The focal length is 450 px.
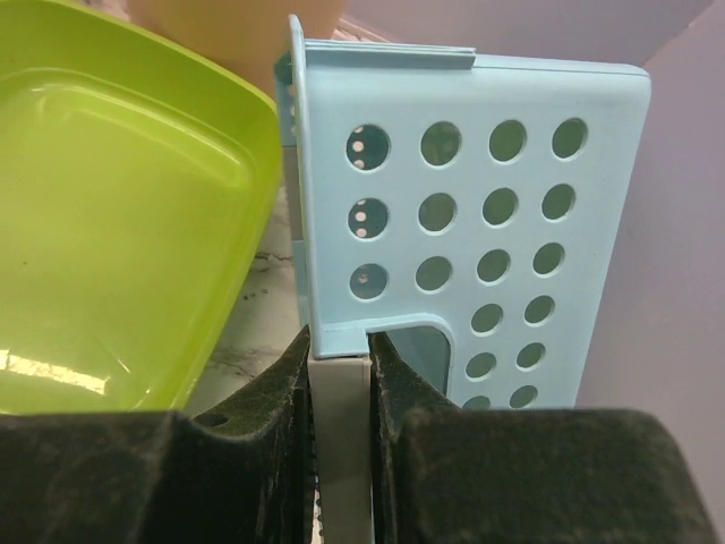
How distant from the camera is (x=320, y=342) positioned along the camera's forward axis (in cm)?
11.2

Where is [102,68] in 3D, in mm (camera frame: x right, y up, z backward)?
(-255, 200, -424)

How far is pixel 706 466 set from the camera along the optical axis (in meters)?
0.39

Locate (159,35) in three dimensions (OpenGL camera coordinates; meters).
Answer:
(-0.200, 0.231, -0.423)

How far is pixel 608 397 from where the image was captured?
1.637ft

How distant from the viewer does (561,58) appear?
651mm

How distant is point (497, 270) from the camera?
0.13 metres

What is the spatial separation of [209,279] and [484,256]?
0.33 metres

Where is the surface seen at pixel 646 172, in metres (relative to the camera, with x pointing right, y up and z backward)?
(0.358, 0.131, -0.561)

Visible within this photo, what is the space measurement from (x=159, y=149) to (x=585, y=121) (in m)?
0.43

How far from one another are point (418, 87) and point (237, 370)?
339 millimetres

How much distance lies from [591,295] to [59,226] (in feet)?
1.37

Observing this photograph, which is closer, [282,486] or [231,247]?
[282,486]

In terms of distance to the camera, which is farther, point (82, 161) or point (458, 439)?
point (82, 161)

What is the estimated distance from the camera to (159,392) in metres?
0.35

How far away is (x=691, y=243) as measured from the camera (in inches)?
18.59

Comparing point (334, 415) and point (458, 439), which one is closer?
point (458, 439)

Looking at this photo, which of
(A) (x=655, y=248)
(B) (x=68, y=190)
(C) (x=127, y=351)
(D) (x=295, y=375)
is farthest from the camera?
(A) (x=655, y=248)

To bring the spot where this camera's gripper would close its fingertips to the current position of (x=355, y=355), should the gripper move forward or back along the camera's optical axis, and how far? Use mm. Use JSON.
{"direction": "back", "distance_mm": 38}

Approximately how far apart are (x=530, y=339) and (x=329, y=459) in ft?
0.25

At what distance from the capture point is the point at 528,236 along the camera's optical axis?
12.9 cm

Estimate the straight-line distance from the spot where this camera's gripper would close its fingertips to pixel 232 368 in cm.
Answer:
27.3

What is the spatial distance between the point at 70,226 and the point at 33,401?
0.15 metres

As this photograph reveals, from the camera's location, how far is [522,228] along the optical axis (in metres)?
0.13

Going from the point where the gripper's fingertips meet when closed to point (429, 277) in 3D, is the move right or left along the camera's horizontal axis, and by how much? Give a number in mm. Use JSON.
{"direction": "right", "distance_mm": 24}

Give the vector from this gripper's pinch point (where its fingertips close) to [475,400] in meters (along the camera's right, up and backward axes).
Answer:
(0.043, -0.023, -0.002)

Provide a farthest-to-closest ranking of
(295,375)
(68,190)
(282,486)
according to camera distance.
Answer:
(68,190) > (295,375) > (282,486)
